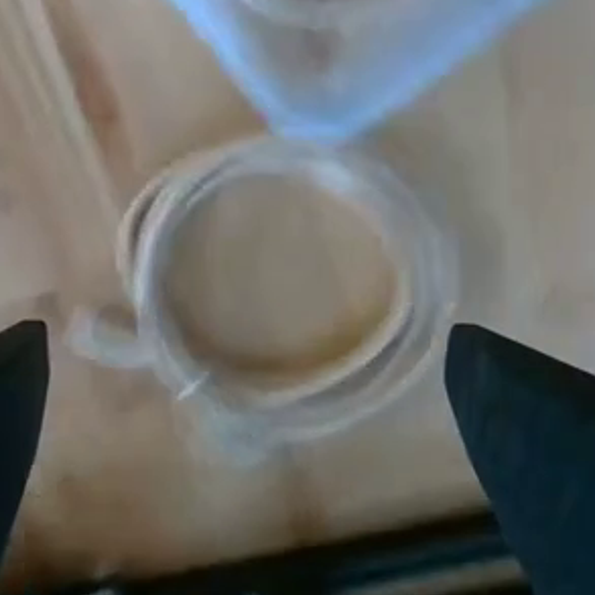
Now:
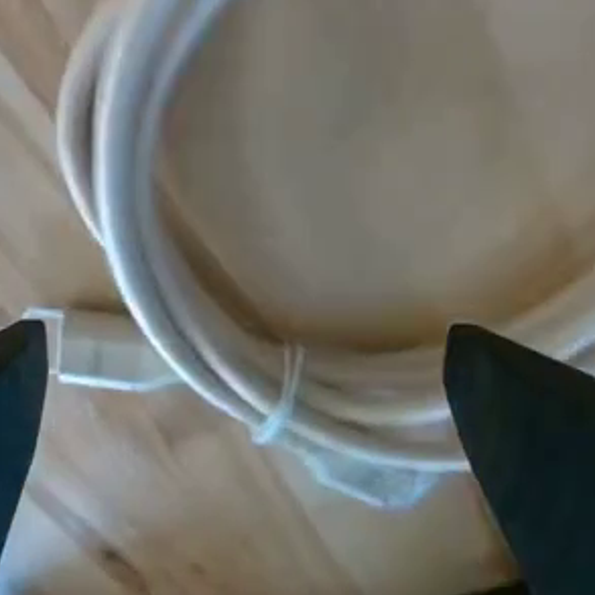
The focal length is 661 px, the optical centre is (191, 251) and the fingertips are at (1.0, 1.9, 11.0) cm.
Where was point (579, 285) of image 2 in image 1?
[352, 351]
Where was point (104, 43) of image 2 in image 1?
[160, 187]
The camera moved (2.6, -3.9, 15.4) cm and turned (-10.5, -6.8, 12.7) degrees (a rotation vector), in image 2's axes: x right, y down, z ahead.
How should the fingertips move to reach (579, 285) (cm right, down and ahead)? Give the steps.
In image 1: (352, 351)
Lens distortion: small
Corrected for the turn = (352, 351) rotated by (10.5, 6.8, -12.7) degrees = (442, 184)
Shift in x = 442 − 579 = -137 px
Pixels from centre = 442 − 191 = 251 px
Depth = (focal length × move right − pixels from centre × move ahead) / shift = (661 × 2.6 − 251 × 15.4) / (-137) = (1718.6 − 3865.4) / (-137) = -2146.8 / (-137) = 15.7 cm
Right of the camera = (x − centre x) × depth / focal length = (579 − 191) × 15.7 / 661 = 9.2 cm
Down from the camera = (y − centre y) × depth / focal length = (285 − 251) × 15.7 / 661 = 0.8 cm
Offset = (right, down, depth) − fingertips = (9.2, 0.8, 15.7) − (1.0, 1.9, 11.0) = (8.2, -1.1, 4.7) cm
Between the fingers? no
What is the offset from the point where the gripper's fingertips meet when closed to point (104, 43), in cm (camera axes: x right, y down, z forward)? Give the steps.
In image 1: (160, 187)
Lens distortion: small
Corrected for the turn = (160, 187) rotated by (10.5, 6.8, -12.7) degrees = (211, 62)
Shift in x = 211 − 104 = 107 px
Pixels from centre = 211 − 191 = 20 px
Depth = (focal length × move right − pixels from centre × move ahead) / shift = (661 × 2.6 − 20 × 15.4) / 107 = (1718.6 − 308) / 107 = 1410.6 / 107 = 13.2 cm
Right of the camera = (x − centre x) × depth / focal length = (104 − 191) × 13.2 / 661 = -1.7 cm
Down from the camera = (y − centre y) × depth / focal length = (43 − 251) × 13.2 / 661 = -4.2 cm
Offset = (right, down, depth) − fingertips = (-1.7, -4.2, 13.2) − (1.0, 1.9, 11.0) = (-2.7, -6.1, 2.2) cm
Between the fingers? no
